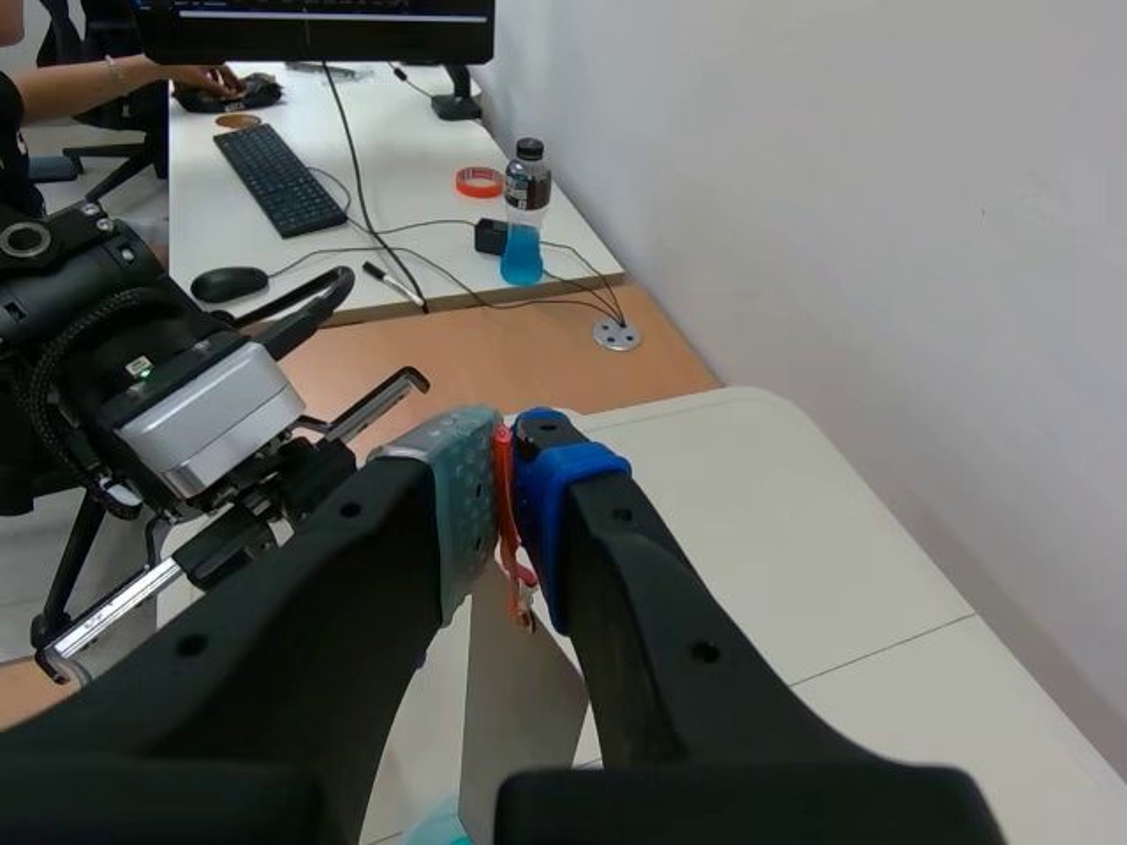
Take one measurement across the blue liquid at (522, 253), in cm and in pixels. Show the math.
Real span ≈ 9.2 cm
Edges: (522, 226), (522, 284)
Apparent span = 284 - 226 = 58 px
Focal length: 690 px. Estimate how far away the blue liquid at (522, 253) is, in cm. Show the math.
Distance from the camera = focal length · real span / apparent span = 690 · 9.2 / 58 = 109.4 cm
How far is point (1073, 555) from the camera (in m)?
0.565
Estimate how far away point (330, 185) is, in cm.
124.8
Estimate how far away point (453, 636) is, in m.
0.455
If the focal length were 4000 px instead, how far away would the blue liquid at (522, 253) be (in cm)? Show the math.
Distance from the camera = focal length · real span / apparent span = 4000 · 9.2 / 58 = 634.5 cm
